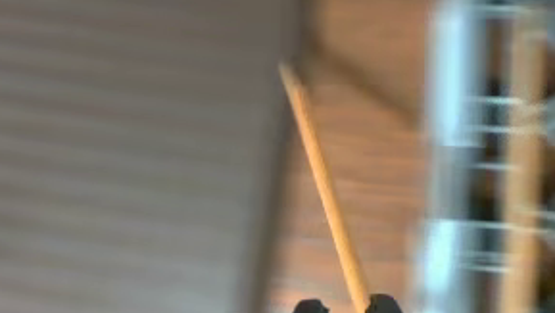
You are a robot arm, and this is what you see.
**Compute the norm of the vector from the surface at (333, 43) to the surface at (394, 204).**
About 9.9cm, straight-line.

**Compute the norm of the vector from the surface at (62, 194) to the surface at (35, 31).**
About 9.9cm, straight-line.

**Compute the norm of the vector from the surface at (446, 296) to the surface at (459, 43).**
About 10.3cm, straight-line.

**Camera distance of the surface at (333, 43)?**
Around 35.7cm.

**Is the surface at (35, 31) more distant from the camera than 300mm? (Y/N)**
Y

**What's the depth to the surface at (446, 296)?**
Depth: 24.6cm.

